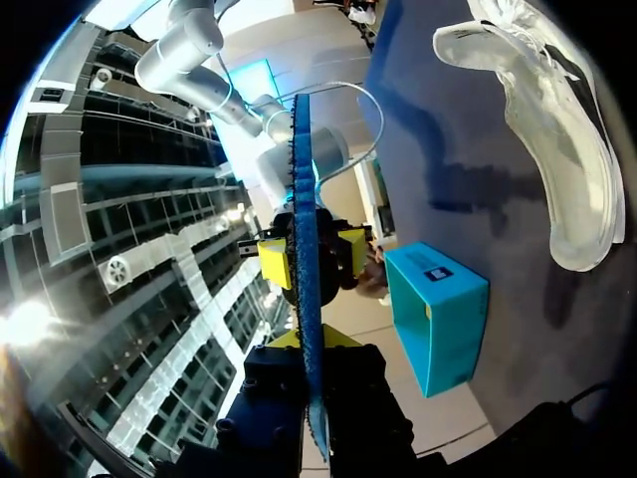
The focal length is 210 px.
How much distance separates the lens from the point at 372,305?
2.408 m

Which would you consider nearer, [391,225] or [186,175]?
[391,225]

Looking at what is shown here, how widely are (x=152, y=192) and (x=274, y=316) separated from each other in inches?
230.64

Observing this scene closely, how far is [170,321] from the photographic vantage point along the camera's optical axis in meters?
3.837

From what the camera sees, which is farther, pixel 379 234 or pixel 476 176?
pixel 379 234

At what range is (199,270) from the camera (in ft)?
15.585

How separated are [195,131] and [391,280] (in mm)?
7351

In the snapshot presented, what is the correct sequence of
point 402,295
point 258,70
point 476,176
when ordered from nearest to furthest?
point 476,176, point 402,295, point 258,70

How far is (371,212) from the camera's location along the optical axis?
1.772 meters

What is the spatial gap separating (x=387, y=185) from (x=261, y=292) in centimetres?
716.5

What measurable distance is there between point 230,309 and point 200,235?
7.612 feet

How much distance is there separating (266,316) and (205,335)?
3.137 meters

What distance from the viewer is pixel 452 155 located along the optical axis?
33.1cm

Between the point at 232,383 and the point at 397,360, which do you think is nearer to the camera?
the point at 397,360

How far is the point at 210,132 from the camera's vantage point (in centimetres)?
594.5

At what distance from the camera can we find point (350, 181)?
2182mm

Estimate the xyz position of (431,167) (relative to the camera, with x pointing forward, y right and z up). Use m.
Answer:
(0.438, 0.282, 0.188)

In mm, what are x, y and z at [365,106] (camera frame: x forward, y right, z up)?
(751, 213, 596)

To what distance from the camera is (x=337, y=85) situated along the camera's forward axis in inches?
67.25

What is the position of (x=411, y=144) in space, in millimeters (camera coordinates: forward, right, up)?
(504, 268, 280)

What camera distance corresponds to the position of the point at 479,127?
0.219 m

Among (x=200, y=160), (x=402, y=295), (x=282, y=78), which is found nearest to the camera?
(x=402, y=295)

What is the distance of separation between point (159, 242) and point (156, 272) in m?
0.756
